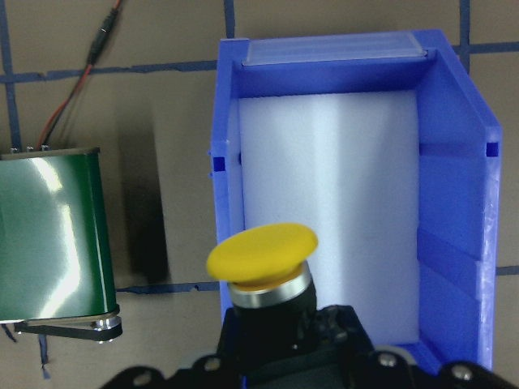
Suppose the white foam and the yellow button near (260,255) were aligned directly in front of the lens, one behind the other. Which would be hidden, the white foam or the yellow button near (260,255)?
The white foam.
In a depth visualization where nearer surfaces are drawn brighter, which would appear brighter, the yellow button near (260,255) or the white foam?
The yellow button.
